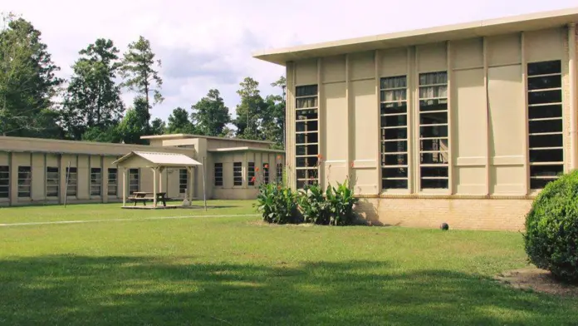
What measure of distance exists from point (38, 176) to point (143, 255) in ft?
86.6

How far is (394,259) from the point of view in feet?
30.5

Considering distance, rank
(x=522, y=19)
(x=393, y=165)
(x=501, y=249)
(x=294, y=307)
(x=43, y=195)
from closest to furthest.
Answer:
(x=294, y=307) → (x=501, y=249) → (x=522, y=19) → (x=393, y=165) → (x=43, y=195)

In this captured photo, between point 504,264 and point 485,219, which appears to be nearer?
point 504,264

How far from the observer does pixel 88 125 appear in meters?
64.5

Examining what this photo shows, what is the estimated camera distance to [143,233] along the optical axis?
14.0 m

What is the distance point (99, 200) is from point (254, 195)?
425 inches

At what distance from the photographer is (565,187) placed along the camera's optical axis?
288 inches

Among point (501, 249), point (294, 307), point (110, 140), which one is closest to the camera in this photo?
point (294, 307)

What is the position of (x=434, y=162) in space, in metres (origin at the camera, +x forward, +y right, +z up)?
(15.77, 4.00, 0.01)

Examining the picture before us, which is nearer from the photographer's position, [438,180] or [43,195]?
[438,180]

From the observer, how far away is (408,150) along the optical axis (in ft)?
52.5

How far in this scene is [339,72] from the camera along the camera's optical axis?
17250 mm

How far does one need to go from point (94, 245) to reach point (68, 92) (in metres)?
56.1

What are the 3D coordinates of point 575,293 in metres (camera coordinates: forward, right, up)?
(6.78, 3.39, -1.54)

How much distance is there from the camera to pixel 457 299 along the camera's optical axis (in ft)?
20.9

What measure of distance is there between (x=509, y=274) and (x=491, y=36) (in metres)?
8.69

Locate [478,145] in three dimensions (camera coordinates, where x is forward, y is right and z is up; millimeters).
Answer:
(15000, 4957, 466)

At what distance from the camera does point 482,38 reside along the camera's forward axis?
49.4 ft

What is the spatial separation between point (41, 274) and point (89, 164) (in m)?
29.5

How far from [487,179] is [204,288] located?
9896mm

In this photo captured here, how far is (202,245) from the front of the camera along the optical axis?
37.1 ft

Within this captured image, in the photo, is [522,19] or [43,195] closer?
[522,19]
